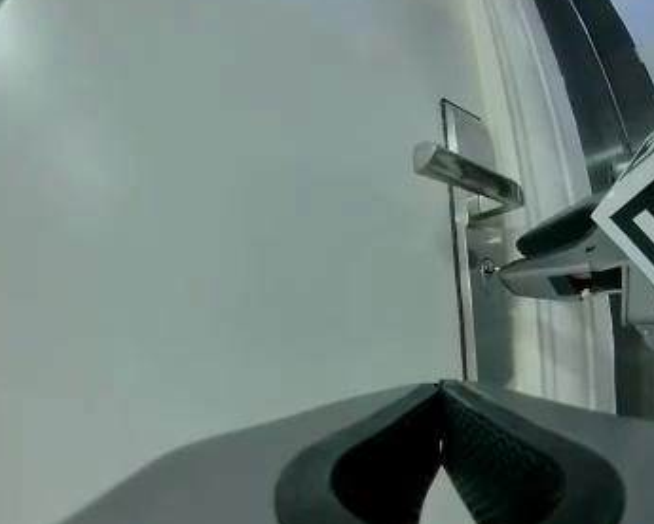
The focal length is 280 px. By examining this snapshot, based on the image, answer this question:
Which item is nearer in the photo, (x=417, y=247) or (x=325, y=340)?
(x=325, y=340)

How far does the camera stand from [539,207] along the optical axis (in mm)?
271

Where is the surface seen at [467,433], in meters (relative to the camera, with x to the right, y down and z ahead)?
(0.043, 0.060, 0.081)

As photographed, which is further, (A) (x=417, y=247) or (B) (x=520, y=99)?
(B) (x=520, y=99)

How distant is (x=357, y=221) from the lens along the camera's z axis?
0.223 m

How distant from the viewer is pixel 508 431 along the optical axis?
6.2cm

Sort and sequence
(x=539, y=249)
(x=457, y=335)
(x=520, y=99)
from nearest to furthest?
(x=539, y=249)
(x=457, y=335)
(x=520, y=99)

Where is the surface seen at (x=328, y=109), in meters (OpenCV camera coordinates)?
(-0.004, -0.125, 0.226)

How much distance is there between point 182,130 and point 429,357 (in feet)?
0.819

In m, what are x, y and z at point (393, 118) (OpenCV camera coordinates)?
(0.056, -0.137, 0.250)

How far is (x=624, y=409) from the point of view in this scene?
0.305m

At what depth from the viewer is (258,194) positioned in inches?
7.79

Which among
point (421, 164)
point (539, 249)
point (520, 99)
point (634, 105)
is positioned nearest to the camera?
point (421, 164)

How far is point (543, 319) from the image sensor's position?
0.821 feet

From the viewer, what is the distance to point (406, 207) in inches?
9.52

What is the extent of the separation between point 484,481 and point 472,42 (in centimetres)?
50.8

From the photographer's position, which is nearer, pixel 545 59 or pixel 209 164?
pixel 209 164

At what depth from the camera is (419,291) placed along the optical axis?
23.5 cm

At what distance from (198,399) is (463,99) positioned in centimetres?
39.0

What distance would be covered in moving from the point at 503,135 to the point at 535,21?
1.387 feet

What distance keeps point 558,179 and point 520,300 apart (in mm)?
181

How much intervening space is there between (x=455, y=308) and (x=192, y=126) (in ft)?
0.836

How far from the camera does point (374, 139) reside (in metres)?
0.239
